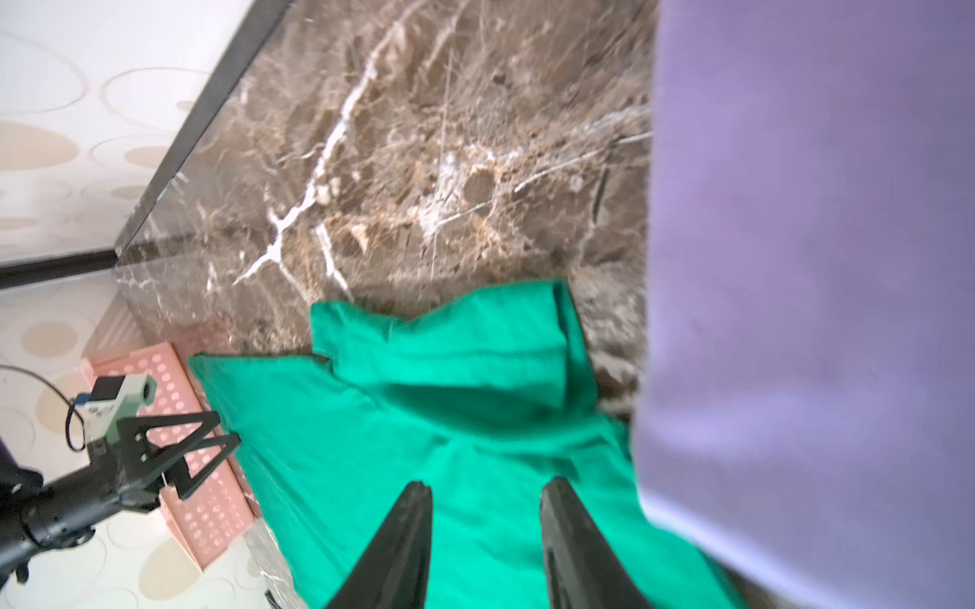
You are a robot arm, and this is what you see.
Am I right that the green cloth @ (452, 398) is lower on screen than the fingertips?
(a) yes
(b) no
b

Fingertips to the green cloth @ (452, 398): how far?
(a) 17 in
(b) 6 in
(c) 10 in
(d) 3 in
d

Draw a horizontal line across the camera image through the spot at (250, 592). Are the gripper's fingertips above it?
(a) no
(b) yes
b

